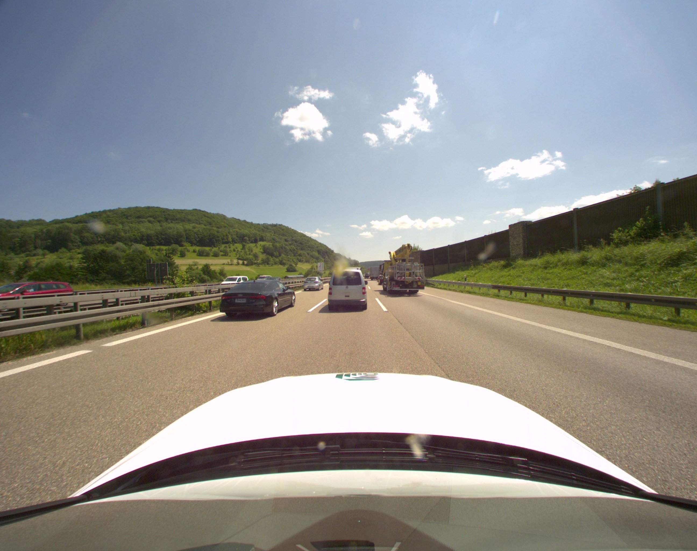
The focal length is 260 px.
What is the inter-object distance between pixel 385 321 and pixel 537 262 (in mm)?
17179

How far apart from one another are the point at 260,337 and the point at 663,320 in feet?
36.0

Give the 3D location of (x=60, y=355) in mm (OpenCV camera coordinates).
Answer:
(-5970, 1648, 5316)

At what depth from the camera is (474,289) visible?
67.0 feet

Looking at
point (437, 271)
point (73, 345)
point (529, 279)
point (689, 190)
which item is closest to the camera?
point (73, 345)

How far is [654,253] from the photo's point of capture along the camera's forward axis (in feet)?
38.5

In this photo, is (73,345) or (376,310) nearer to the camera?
(73,345)

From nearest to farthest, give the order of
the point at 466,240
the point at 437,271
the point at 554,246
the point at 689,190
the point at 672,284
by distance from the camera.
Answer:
the point at 672,284 < the point at 689,190 < the point at 554,246 < the point at 466,240 < the point at 437,271

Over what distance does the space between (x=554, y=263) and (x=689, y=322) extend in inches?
493

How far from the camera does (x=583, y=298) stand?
1059 cm

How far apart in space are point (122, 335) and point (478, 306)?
1315 centimetres

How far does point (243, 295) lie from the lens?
29.3 feet

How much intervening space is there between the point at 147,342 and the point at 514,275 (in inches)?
918

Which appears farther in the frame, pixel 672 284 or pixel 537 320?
pixel 672 284

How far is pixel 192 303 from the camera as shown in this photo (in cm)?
1107

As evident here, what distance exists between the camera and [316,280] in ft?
84.5

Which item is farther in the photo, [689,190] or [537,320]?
[689,190]

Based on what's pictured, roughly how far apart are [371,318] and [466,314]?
361 cm

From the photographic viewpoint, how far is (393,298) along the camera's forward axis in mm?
16832

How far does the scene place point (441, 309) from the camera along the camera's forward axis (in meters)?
11.0

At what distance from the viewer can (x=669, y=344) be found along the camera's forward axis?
5255 mm

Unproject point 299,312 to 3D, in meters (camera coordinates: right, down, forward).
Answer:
(-2.27, 1.60, 10.87)

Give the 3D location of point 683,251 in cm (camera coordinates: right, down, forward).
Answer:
(1370, -90, 1080)
